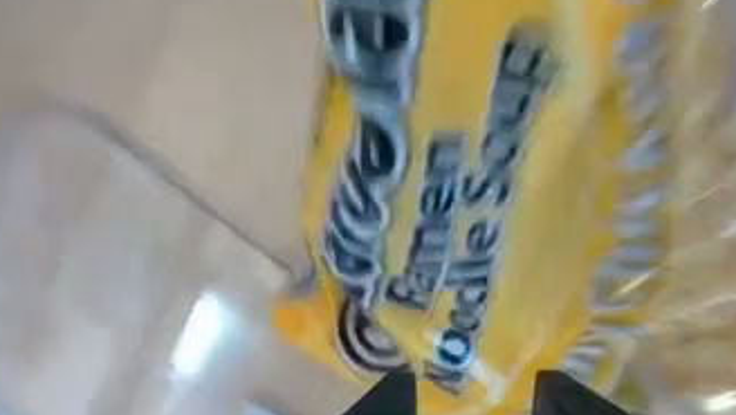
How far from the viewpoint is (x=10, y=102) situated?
0.599 feet

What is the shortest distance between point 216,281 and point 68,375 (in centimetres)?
7.5

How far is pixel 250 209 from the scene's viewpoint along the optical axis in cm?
18.3

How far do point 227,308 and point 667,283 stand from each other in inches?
4.51

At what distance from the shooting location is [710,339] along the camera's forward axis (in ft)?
0.519

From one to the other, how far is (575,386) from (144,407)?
0.571 feet

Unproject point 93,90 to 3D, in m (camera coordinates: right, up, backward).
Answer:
(-0.064, 0.027, -0.177)

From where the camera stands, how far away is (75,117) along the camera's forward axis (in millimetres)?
181

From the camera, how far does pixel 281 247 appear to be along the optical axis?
0.186m

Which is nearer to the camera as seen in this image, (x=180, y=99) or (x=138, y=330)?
(x=180, y=99)

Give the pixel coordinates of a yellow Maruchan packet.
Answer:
(465, 153)

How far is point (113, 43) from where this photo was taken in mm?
169

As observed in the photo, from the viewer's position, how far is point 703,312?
15.5 cm

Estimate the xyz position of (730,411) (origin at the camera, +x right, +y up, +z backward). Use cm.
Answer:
(8.8, -5.0, -16.8)

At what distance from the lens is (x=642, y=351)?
0.158 m

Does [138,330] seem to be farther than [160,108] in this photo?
Yes

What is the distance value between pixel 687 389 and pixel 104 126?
0.501 feet
